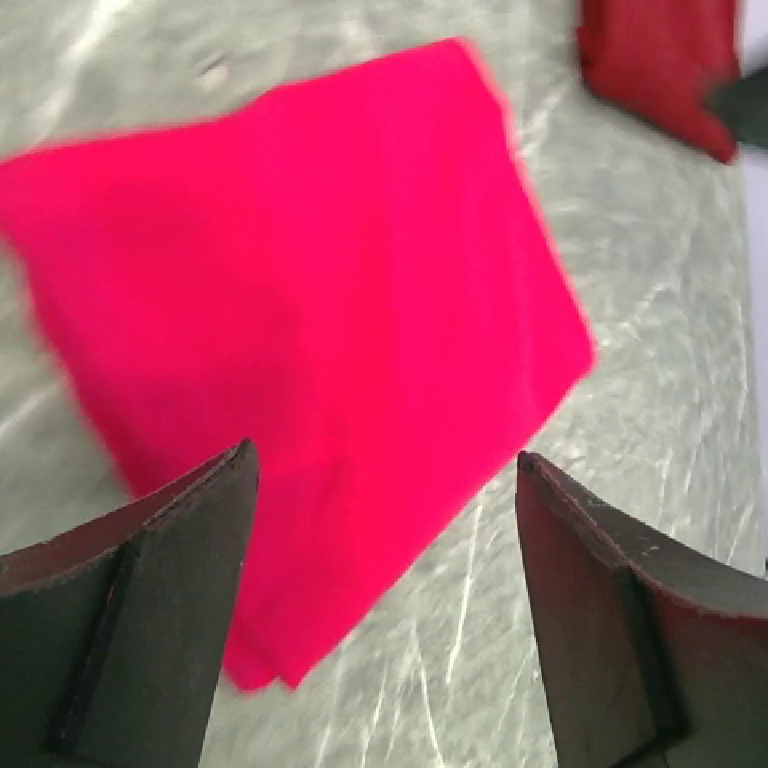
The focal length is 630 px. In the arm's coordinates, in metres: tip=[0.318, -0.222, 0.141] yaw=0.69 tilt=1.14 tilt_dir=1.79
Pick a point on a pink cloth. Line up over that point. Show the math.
Pink cloth: pixel (314, 272)
Spot straight below the gripper: (191, 448)
Gap right in the image ≈ 0.050 m
Gap up in the image ≈ 0.072 m
Image right, in the arm's axes = (cos(yaw), sin(yaw)) = (cos(0.69), sin(0.69)) = (0.771, 0.637)
Image up, in the arm's axes = (-sin(yaw), cos(yaw)) = (-0.637, 0.771)
Move = gap right × image right + gap up × image up = 0.050 × (0.771, 0.637) + 0.072 × (-0.637, 0.771) = (-0.007, 0.087) m
Target = tip + move = (0.318, -0.222) + (-0.007, 0.087) = (0.311, -0.135) m
Length of the move = √((-0.007)² + 0.087²) = 0.087 m
Lined up already (within 0.02 m)? 0.087 ≥ 0.02, so no
